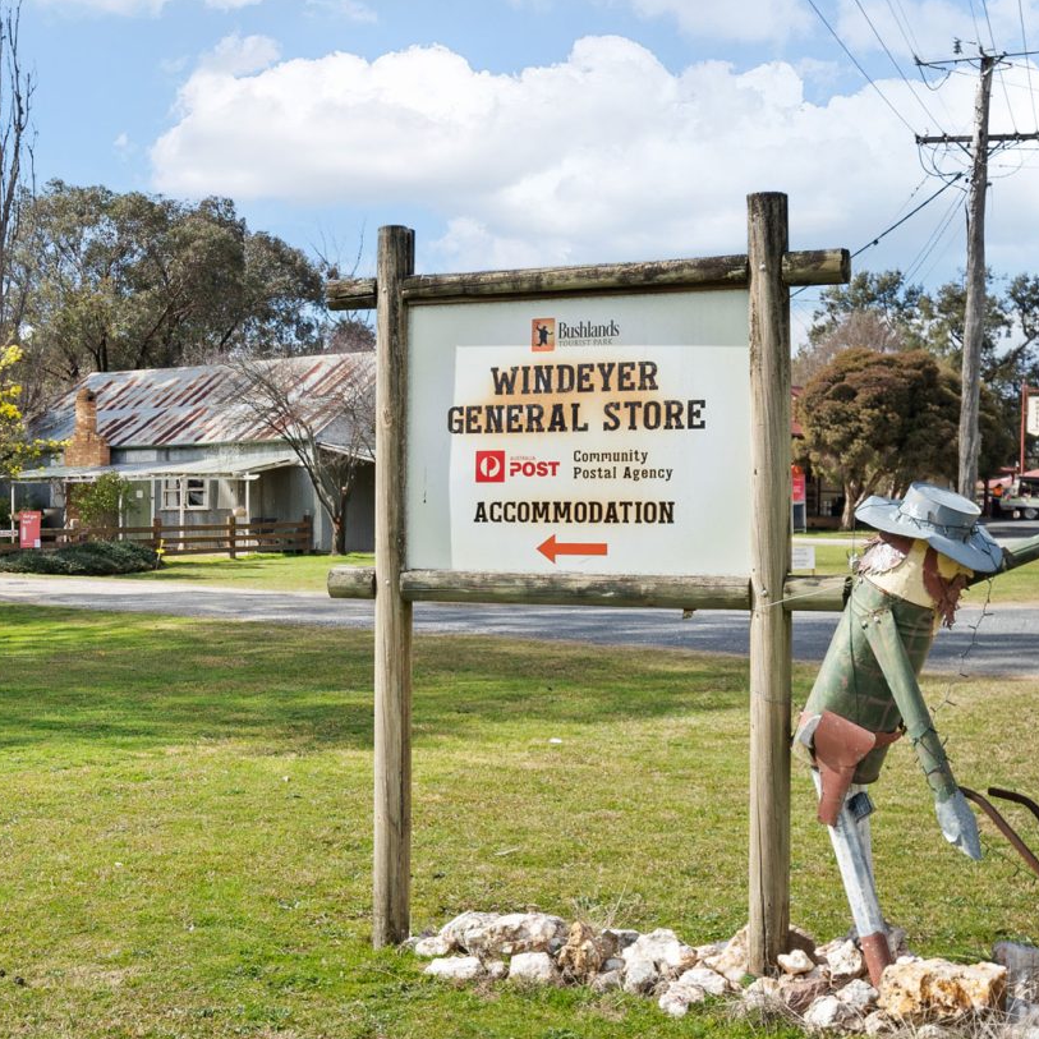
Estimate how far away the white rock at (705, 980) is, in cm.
492.6
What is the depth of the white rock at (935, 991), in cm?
453.1
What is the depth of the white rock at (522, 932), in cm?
535.5
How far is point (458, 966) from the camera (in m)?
5.184
